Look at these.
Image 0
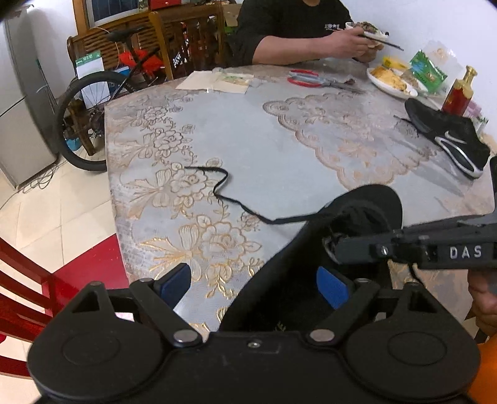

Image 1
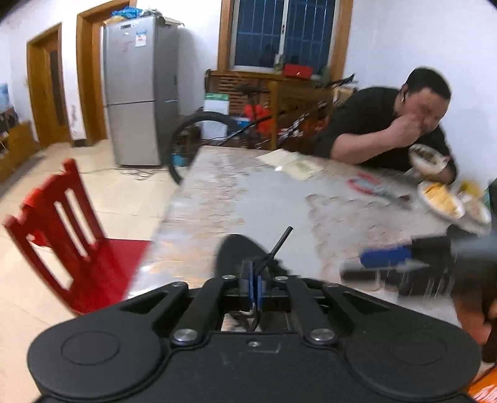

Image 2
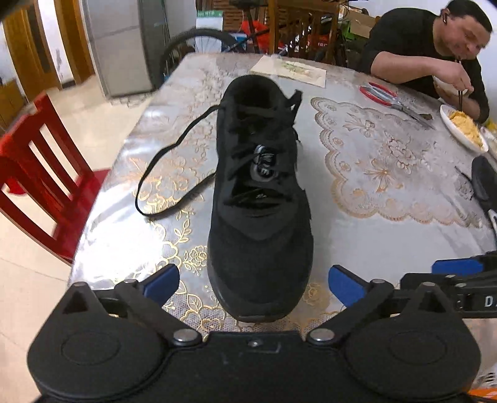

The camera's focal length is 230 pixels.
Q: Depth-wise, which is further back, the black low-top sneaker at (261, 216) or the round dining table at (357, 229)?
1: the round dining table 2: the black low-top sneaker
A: 1
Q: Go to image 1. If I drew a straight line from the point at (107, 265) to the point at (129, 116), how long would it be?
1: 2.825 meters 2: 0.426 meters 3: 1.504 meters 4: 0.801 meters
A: 3
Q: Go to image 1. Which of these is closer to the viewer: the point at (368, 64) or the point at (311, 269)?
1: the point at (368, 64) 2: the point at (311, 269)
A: 2
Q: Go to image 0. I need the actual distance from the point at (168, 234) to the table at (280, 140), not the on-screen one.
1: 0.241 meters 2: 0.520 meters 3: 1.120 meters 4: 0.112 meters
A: 1
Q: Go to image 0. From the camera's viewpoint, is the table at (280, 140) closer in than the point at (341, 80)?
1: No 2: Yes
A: 2
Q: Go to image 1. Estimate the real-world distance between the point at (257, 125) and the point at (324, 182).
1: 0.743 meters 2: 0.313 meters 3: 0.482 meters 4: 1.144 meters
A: 4
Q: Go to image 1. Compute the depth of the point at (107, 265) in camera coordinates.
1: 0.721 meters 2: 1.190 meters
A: 1
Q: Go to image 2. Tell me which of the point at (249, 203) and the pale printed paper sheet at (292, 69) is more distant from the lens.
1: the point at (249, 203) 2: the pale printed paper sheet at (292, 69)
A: 2
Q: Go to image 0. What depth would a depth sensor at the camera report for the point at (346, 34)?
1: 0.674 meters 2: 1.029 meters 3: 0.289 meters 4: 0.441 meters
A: 4
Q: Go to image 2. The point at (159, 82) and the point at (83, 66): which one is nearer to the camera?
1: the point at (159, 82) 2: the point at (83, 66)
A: 1
